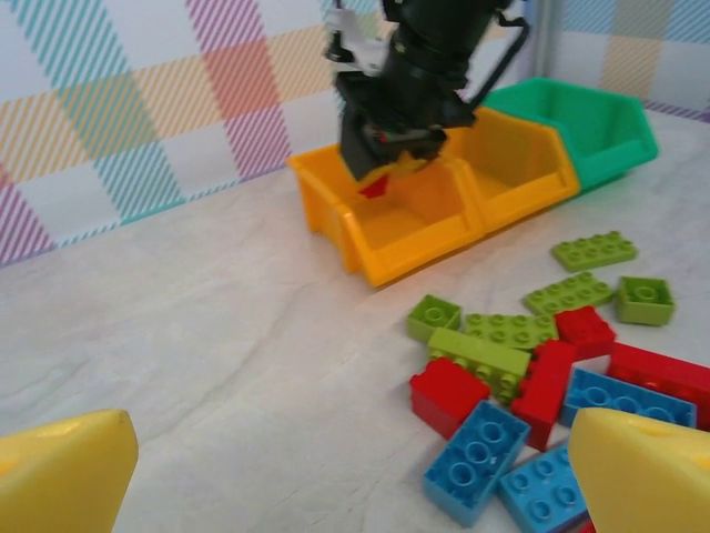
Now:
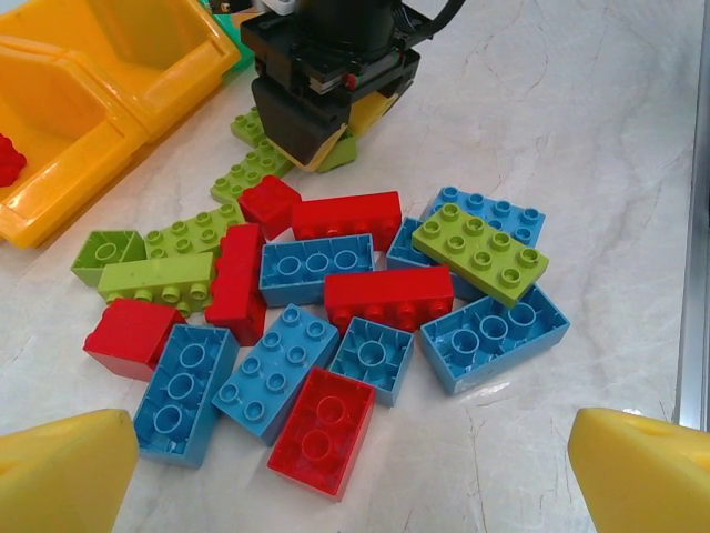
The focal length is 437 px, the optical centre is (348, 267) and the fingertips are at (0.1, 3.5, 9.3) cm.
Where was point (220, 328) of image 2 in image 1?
[522, 421]
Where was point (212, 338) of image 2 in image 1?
[508, 425]
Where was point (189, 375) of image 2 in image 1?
[485, 447]
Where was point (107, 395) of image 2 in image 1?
[400, 424]
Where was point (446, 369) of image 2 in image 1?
out of view
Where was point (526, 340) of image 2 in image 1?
out of view
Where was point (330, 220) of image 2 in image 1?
[651, 373]
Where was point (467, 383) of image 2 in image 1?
out of view
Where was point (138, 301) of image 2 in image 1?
[457, 366]
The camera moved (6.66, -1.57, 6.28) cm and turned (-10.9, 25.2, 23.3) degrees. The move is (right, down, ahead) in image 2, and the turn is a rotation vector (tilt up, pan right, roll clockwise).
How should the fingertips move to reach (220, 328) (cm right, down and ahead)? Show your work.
In image 1: (522, 421)
Lens distortion: small
With the camera's turn undone = (522, 421) rotated by (10.9, -25.2, -23.3) degrees = (348, 290)
Parallax in x = 348 - 220 = 128 px
Pixels from centre = 348 - 348 = 0 px
Depth = (focal length * move right - pixels from centre * move ahead) / parallax = (437 * 6.66 - 0 * 6.28) / 128 = (2910.42 - 0) / 128 = 2910.42 / 128 = 22.7 cm
Right of the camera = (x - centre x) * depth / focal length = (220 - 348) * 22.7 / 437 = -6.6 cm
Down from the camera = (y - centre y) * depth / focal length = (328 - 267) * 22.7 / 437 = 3.2 cm
From the fingertips = (right, down, depth) - fingertips = (-6.6, 3.2, 22.7) - (0.1, 3.5, 9.3) = (-6.7, -0.3, 13.4) cm
Between the fingers? no
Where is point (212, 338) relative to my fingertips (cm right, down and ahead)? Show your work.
In image 1: (508, 425)
Lens distortion: small
With the camera's turn undone = (508, 425) rotated by (10.9, -25.2, -23.3) degrees = (339, 298)
Parallax in x = 339 - 212 = 127 px
Pixels from centre = 339 - 348 = -9 px
Depth = (focal length * move right - pixels from centre * move ahead) / parallax = (437 * 6.66 - (-9) * 6.28) / 127 = (2910.42 - (-56.52)) / 127 = 2966.94 / 127 = 23.4 cm
Right of the camera = (x - centre x) * depth / focal length = (212 - 348) * 23.4 / 437 = -7.3 cm
Down from the camera = (y - centre y) * depth / focal length = (338 - 267) * 23.4 / 437 = 3.8 cm
From the fingertips = (right, down, depth) - fingertips = (-7.3, 3.8, 23.4) - (0.1, 3.5, 9.3) = (-7.4, 0.3, 14.1) cm
Between the fingers? no
